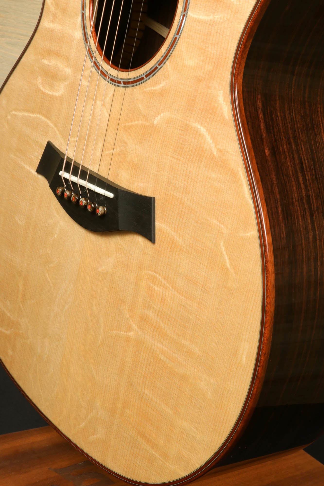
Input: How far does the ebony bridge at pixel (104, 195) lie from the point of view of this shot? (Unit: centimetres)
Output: 82
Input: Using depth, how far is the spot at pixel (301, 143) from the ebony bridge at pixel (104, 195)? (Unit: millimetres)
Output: 226
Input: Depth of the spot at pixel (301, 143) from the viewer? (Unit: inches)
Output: 29
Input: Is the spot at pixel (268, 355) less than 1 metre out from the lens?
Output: yes
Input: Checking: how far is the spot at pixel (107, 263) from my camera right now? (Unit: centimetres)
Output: 83
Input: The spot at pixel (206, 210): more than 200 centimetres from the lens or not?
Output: no
